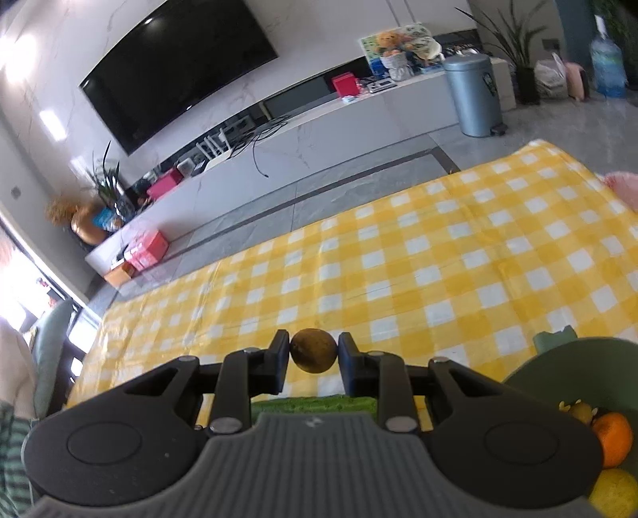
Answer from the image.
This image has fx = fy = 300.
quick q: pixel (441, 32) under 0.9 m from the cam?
no
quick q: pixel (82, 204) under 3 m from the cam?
yes
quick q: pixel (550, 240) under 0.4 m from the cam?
yes
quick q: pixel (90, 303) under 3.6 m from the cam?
yes
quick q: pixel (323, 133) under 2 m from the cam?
yes
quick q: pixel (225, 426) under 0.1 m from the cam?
yes
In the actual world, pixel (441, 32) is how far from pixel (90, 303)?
3.42 m
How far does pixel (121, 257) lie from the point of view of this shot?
1.96 m
